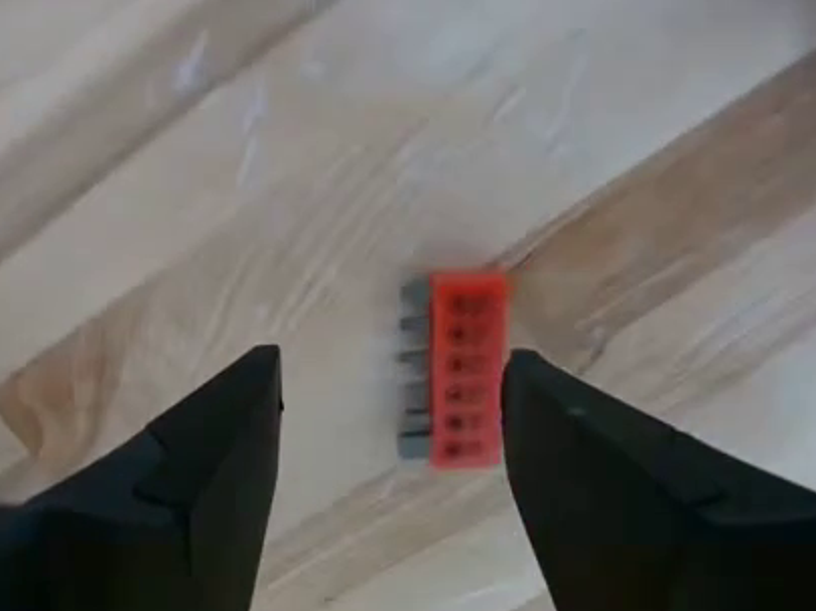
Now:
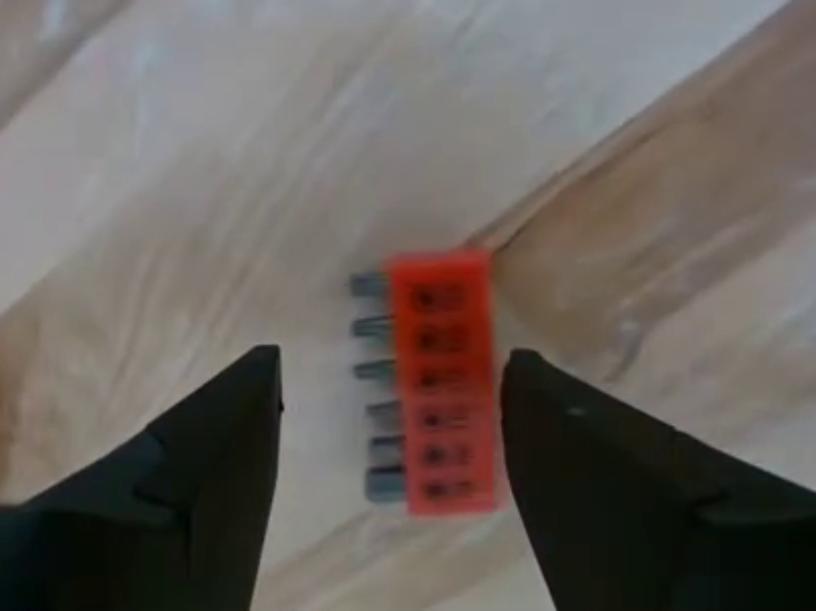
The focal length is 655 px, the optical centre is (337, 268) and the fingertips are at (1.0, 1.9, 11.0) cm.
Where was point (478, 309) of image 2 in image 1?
[495, 313]
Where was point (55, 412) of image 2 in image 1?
[148, 384]
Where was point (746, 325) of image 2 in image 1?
[680, 334]
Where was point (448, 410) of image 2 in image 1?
[468, 387]
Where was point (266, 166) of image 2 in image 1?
[343, 198]
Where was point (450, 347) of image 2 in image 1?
[474, 340]
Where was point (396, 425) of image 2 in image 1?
[425, 399]
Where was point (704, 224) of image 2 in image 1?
[655, 260]
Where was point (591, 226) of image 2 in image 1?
[577, 257]
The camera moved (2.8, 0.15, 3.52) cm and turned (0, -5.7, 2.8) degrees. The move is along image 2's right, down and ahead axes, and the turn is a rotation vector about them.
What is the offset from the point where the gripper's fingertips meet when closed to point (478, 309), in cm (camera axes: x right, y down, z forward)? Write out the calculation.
In image 1: (495, 313)
Lens distortion: small
Corrected for the turn = (495, 313) rotated by (0, 5.7, -2.8) degrees = (568, 305)
Disparity in x = 568 − 478 = 90 px
Pixels from centre = 568 − 337 = 231 px
Depth = (focal length × move right − pixels from centre × move ahead) ÷ disparity = (655 × 2.8 − 231 × 3.52) ÷ 90 = (1834 − 813.12) ÷ 90 = 1020.88 ÷ 90 = 11.3 cm
Right of the camera = (x − centre x) × depth ÷ focal length = (478 − 337) × 11.3 ÷ 655 = 2.4 cm
Down from the camera = (y − centre y) × depth ÷ focal length = (309 − 268) × 11.3 ÷ 655 = 0.7 cm
Offset = (right, down, depth) − fingertips = (2.4, 0.7, 11.3) − (1.0, 1.9, 11.0) = (1.4, -1.2, 0.3) cm
Between the fingers? maybe
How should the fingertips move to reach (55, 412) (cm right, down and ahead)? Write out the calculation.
In image 1: (148, 384)
Lens distortion: small
Corrected for the turn = (148, 384) rotated by (0, 5.7, -2.8) degrees = (223, 389)
Disparity in x = 223 − 55 = 168 px
Pixels from centre = 223 − 337 = -114 px
Depth = (focal length × move right − pixels from centre × move ahead) ÷ disparity = (655 × 2.8 − (-114) × 3.52) ÷ 168 = (1834 − (-401.28)) ÷ 168 = 2235.28 ÷ 168 = 13.3 cm
Right of the camera = (x − centre x) × depth ÷ focal length = (55 − 337) × 13.3 ÷ 655 = -5.7 cm
Down from the camera = (y − centre y) × depth ÷ focal length = (412 − 268) × 13.3 ÷ 655 = 2.9 cm
Offset = (right, down, depth) − fingertips = (-5.7, 2.9, 13.3) − (1.0, 1.9, 11.0) = (-6.7, 1.0, 2.3) cm
Between the fingers? no
